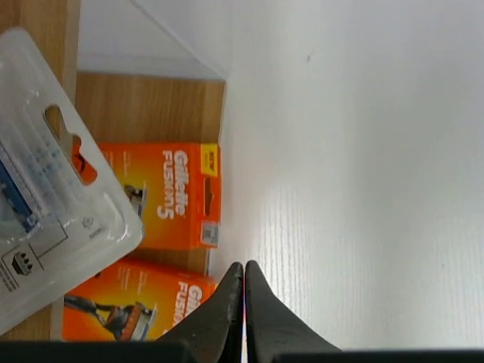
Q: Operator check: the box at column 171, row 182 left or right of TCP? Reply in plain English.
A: Easy: left.
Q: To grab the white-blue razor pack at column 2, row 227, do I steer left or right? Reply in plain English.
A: Left, that's it.
